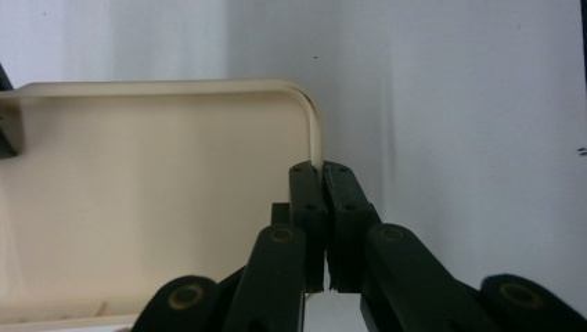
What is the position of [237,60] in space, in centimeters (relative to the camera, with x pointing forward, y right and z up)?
(17.7, -3.3, 6.3)

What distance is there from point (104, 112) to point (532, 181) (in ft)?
0.57

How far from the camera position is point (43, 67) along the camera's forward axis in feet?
0.91

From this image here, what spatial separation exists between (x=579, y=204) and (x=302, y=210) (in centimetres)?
10.6

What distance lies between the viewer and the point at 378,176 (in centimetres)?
14.0

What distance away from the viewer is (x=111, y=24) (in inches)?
9.13

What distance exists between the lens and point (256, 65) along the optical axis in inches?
6.75

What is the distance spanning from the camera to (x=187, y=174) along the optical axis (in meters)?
0.13

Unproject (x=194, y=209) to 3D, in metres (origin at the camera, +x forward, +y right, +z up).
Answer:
(0.132, -0.043, -0.019)

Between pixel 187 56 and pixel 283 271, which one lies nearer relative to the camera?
pixel 283 271

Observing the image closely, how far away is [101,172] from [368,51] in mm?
134

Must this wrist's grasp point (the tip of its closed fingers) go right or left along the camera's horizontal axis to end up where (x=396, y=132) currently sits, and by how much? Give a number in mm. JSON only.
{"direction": "right", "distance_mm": 38}

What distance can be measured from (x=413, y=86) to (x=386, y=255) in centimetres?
9.6

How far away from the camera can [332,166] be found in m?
0.11

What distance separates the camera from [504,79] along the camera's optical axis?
0.390 ft

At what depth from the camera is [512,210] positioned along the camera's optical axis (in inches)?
4.60

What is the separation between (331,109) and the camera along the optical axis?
15.1 centimetres

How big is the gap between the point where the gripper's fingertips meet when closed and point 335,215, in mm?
36

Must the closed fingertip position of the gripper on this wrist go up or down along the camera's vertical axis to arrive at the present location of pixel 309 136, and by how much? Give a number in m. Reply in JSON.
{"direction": "up", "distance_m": 0.019}

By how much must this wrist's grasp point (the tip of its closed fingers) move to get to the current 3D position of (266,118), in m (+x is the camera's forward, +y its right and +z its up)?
(0.008, -0.020, 0.027)

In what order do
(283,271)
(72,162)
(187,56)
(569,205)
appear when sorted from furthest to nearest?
(187,56), (72,162), (569,205), (283,271)

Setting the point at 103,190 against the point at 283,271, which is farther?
the point at 103,190

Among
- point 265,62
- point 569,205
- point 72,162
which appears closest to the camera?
point 569,205

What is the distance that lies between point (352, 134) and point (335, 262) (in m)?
0.08

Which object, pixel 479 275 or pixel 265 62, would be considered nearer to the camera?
pixel 479 275

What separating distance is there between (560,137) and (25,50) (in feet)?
1.36

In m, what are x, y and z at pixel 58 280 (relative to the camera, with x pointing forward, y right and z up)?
(0.142, -0.112, -0.054)
